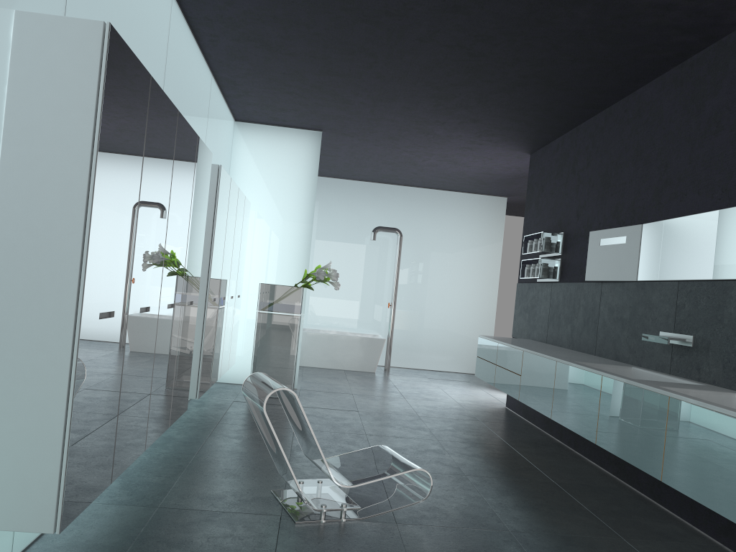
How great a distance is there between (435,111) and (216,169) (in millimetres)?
3061

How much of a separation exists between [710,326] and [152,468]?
4.38m

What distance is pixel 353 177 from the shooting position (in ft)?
42.5

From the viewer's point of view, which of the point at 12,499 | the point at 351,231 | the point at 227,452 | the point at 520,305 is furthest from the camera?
the point at 351,231

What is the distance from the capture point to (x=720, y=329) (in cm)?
467

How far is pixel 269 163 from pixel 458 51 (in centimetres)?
409

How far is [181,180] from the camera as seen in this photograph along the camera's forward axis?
14.4 feet

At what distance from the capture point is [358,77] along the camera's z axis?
6820 mm

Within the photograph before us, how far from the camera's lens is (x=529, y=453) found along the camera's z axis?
6.65m

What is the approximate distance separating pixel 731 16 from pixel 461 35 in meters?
2.03

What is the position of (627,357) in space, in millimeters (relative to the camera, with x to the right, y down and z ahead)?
(2441, 638, 6003)

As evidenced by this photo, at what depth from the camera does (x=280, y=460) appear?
13.9 feet

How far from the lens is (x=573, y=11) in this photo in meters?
4.83

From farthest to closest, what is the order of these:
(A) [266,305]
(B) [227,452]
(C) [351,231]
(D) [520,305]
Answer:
(C) [351,231]
(D) [520,305]
(A) [266,305]
(B) [227,452]

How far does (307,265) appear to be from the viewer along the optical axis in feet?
30.4

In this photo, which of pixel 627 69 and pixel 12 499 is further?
pixel 627 69

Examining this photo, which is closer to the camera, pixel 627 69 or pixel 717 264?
pixel 717 264

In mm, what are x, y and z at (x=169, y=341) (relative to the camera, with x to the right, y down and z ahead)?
(-1402, 361, 4496)

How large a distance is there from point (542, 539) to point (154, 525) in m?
2.49

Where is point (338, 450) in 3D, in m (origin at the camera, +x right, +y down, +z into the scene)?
(-0.28, 1.52, 6.04)

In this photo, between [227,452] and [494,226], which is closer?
[227,452]

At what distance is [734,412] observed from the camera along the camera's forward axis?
3.35 m

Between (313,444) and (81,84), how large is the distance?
8.36 feet
